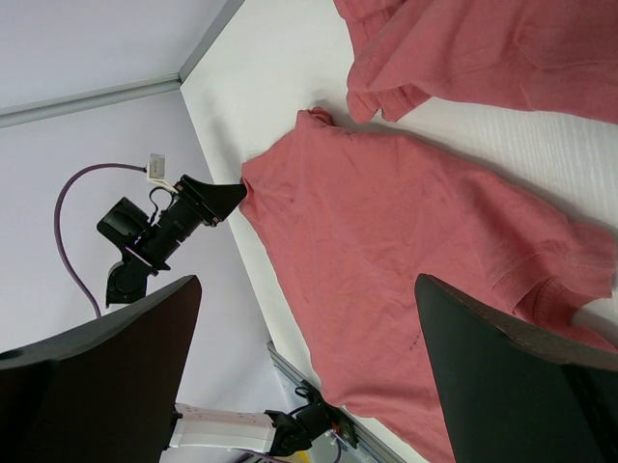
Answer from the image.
Question: Work out how far the spot at pixel x=519, y=322 is from the camera's viewpoint. Answer in a sentence.
Answer: The depth of the spot at pixel x=519, y=322 is 94 millimetres.

Question: What depth would a depth sensor at the camera report for the spot at pixel x=323, y=184? Answer in a sentence.
Answer: The camera is separated from the spot at pixel x=323, y=184 by 420 millimetres.

Question: Quick one: depth of the spot at pixel x=237, y=429? Answer in a sentence.
Answer: Along the camera's viewing axis, the spot at pixel x=237, y=429 is 688 millimetres out.

Question: how far between the spot at pixel x=397, y=279 and the spot at pixel x=341, y=63
Answer in a sentence.
Answer: The spot at pixel x=397, y=279 and the spot at pixel x=341, y=63 sit about 224 millimetres from each other.

Question: From this vantage point, how far off is the spot at pixel x=397, y=279? Answer in a sentence.
Answer: The depth of the spot at pixel x=397, y=279 is 397 millimetres.

Question: I want to know how far the spot at pixel x=300, y=204 is from the camera. Answer in a sentence.
Answer: Seen from the camera, the spot at pixel x=300, y=204 lies at a depth of 503 millimetres.

